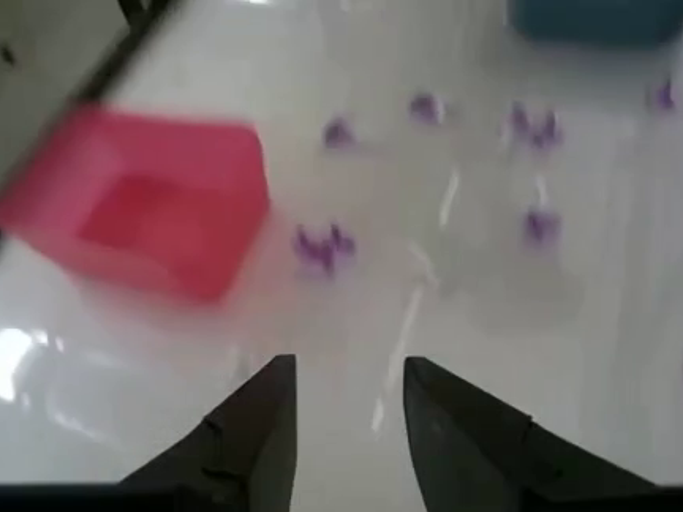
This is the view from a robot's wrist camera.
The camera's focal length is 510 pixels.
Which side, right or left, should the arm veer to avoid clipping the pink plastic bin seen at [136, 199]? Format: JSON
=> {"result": "right"}
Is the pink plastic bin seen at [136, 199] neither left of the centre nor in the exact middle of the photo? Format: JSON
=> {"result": "no"}
